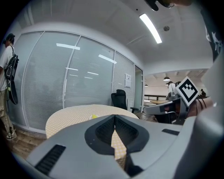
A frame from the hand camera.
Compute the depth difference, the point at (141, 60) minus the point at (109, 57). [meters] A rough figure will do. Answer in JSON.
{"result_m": 1.2}
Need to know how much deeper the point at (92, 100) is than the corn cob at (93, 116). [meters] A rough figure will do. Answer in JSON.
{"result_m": 0.6}
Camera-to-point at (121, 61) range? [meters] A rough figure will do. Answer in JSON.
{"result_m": 1.6}
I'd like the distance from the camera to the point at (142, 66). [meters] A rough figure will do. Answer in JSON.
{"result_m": 2.6}
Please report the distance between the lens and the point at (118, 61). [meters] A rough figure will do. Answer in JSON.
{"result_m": 1.5}
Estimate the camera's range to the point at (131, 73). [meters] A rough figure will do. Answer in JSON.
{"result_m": 1.9}
